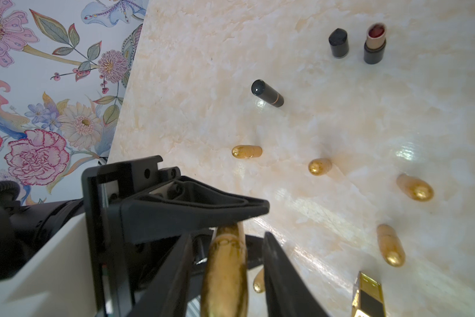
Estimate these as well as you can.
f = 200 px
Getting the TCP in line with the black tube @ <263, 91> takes 4.3 cm to the right and 2.4 cm up.
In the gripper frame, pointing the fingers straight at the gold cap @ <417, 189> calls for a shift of 16.1 cm to the right and 2.6 cm down.
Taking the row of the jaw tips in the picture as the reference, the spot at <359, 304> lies below it.
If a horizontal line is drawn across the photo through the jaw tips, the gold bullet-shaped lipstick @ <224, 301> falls below it.
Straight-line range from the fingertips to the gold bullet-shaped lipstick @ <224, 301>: 2.3 cm.
